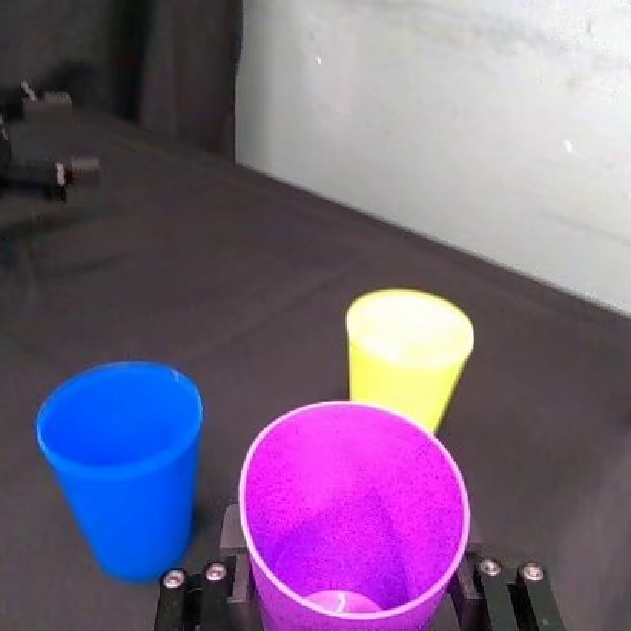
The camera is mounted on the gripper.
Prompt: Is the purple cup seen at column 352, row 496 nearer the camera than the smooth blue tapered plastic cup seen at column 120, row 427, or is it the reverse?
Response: the purple cup

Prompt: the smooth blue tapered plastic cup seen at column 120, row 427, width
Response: 0.053 m

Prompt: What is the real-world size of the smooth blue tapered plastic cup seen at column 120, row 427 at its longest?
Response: 0.095 m

